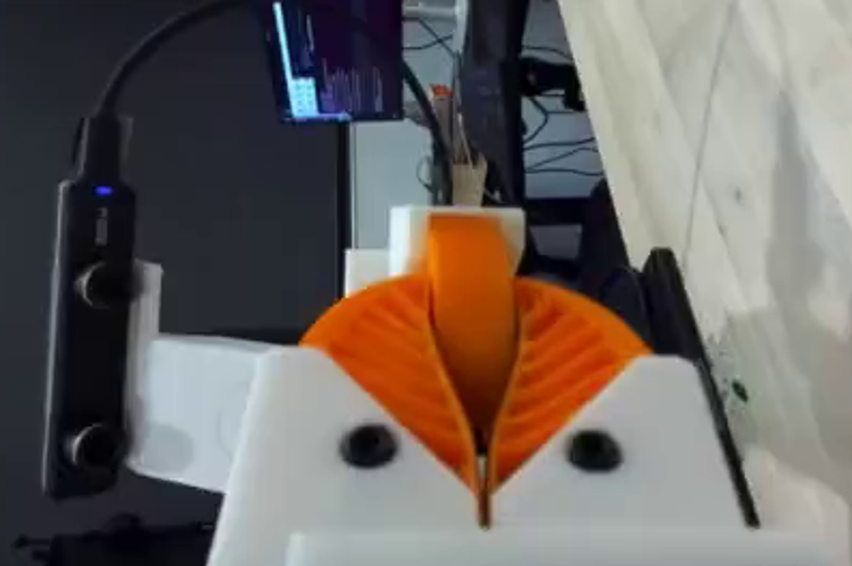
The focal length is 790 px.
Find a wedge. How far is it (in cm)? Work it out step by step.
Location: (471, 269)
Opposite edges: (436, 338), (517, 328)
Size in the image = sqrt((517 - 436)^2 + (338 - 328)^2) = 82 px
True size ≈ 1.8 cm
Depth = focal length * true size / size in the image = 790 * 1.8 / 82 = 17.3 cm
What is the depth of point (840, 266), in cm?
31.3
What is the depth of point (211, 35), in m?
3.46
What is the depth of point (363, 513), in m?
0.13
